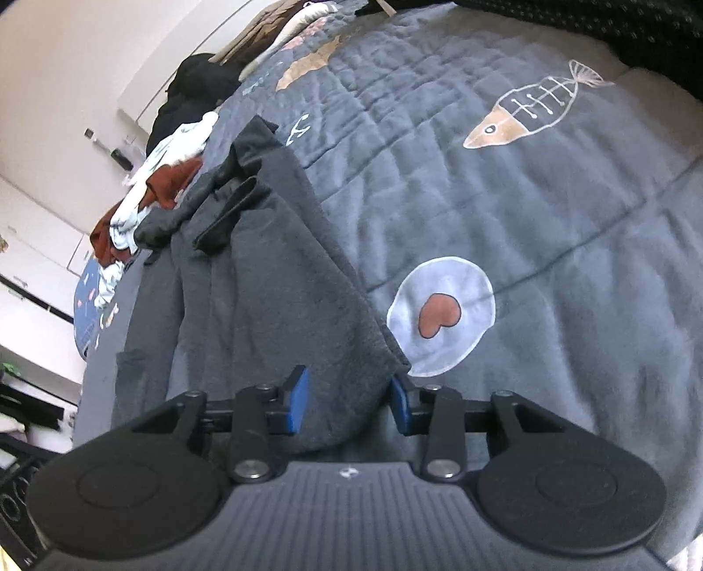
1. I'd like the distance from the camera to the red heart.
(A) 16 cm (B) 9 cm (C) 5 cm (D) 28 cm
(A) 16 cm
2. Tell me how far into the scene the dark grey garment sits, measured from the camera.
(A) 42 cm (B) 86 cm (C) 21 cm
(C) 21 cm
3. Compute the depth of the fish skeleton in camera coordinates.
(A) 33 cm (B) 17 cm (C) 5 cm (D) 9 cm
(B) 17 cm
